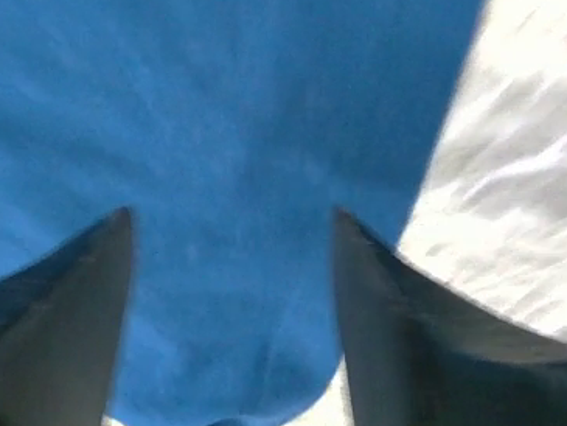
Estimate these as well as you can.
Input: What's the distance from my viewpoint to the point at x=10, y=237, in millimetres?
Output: Around 225 mm.
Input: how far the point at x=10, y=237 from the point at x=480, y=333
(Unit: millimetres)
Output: Straight line: 194 mm.
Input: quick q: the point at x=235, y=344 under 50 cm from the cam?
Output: Yes
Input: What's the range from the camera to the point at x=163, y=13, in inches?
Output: Around 6.2 in.
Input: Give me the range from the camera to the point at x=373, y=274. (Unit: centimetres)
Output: Close to 10.3 cm.
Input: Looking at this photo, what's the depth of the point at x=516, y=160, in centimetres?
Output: The camera is 16.6 cm from the point at x=516, y=160.
